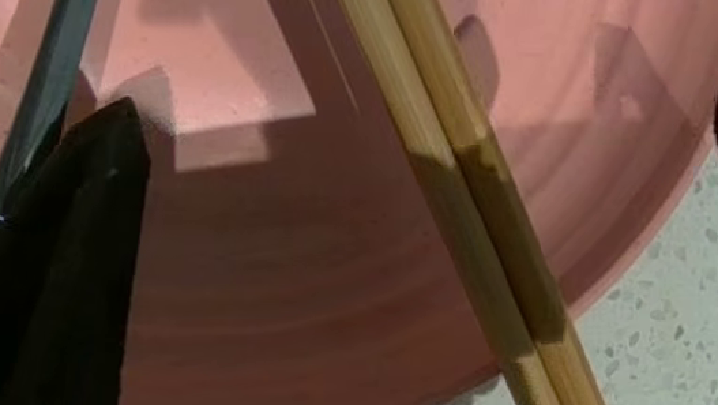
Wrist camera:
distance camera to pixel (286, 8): 16 cm.
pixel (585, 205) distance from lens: 17 cm.
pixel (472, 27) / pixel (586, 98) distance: 3 cm.
